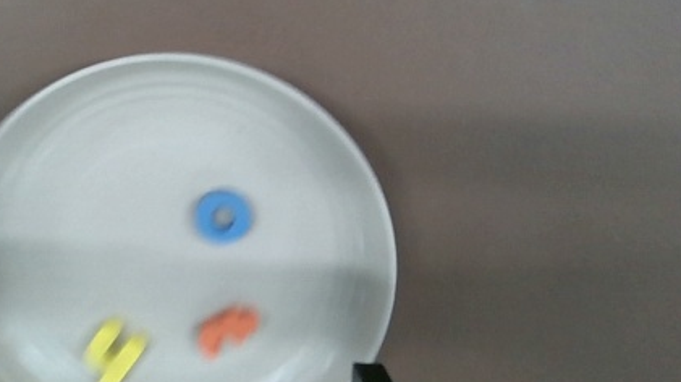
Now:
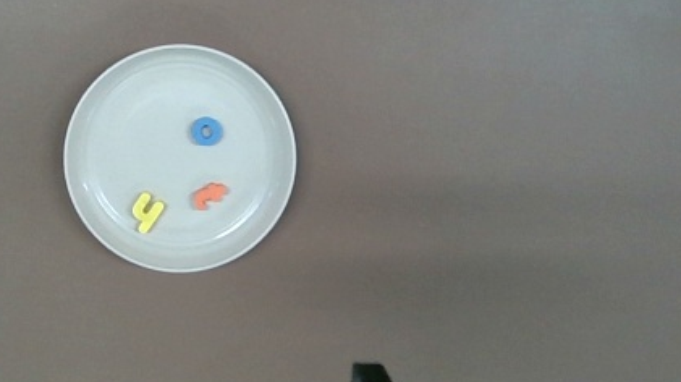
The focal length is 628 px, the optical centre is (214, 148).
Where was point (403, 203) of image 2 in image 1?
[593, 347]
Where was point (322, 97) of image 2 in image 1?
[448, 152]
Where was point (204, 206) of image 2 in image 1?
[219, 347]
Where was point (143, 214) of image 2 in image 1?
[106, 359]
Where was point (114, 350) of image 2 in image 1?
out of view
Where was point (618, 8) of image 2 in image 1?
out of view
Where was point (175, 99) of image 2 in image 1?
[165, 154]
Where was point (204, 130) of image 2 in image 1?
[221, 211]
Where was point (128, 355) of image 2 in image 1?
out of view
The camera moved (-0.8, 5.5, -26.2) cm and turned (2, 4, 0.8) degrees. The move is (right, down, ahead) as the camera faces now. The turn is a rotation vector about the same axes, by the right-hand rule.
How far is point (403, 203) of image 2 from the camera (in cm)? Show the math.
Same point in image 1: (593, 347)
Lens distortion: small
Without the rotation = (593, 347) rotated by (-2, -4, -0.8) degrees = (542, 358)
Parallax in y = 358 − 203 = 155 px
Pixels from centre = 358 − 148 = 210 px
Depth = (focal length × move down − pixels from centre × move ahead) ÷ parallax = (628 × 5.5 − 210 × (-26.2)) ÷ 155 = (3454 − (-5502)) ÷ 155 = 8956 ÷ 155 = 57.8 cm
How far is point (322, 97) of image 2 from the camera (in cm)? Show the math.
Same point in image 1: (448, 152)
Lens distortion: small
Without the rotation = (448, 152) rotated by (-2, -4, -0.8) degrees = (400, 171)
Parallax in x = 400 − 322 = 78 px
Pixels from centre = 400 − 214 = 186 px
Depth = (focal length × move right − pixels from centre × move ahead) ÷ parallax = (628 × (-0.8) − 186 × (-26.2)) ÷ 78 = (-502.4 − (-4873.2)) ÷ 78 = 4370.8 ÷ 78 = 56.0 cm
